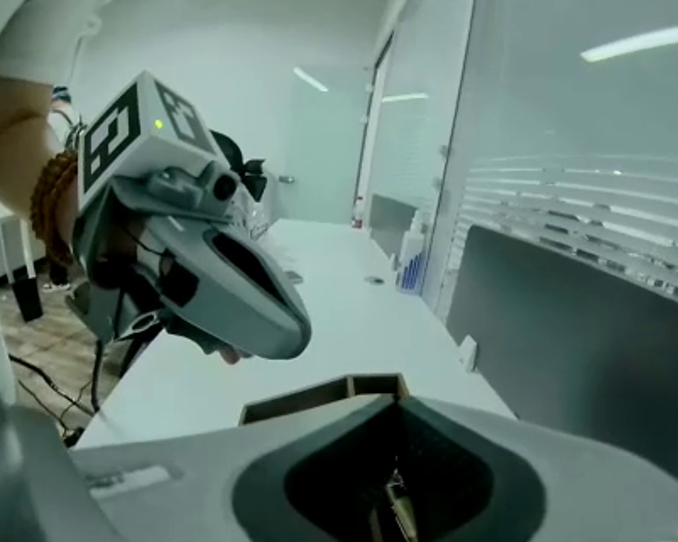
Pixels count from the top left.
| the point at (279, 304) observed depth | 13.1 cm |
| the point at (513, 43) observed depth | 29.2 cm |
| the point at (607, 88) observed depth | 14.8 cm |
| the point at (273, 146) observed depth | 216.8 cm |
